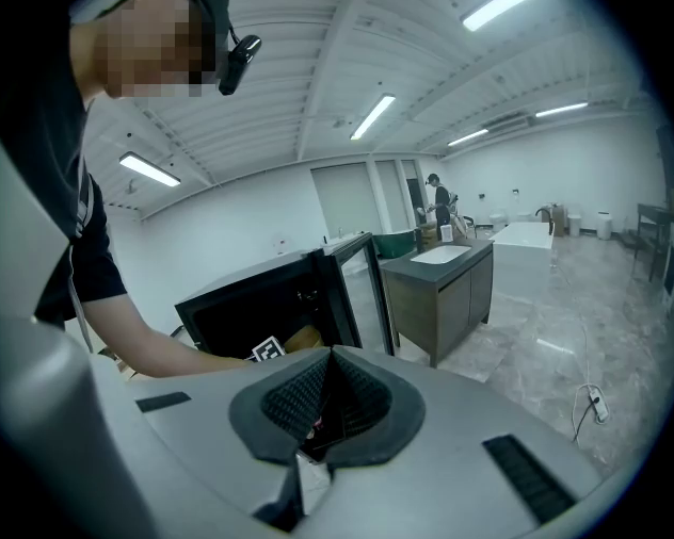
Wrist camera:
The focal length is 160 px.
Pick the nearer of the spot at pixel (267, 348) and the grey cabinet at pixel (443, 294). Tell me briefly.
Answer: The nearer one is the spot at pixel (267, 348).
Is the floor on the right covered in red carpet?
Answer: No, it's a shiny grey marble-look floor.
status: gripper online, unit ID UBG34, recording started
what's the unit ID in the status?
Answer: UBG34
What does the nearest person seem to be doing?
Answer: reaching towards the open black box-like unit
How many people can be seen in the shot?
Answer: two
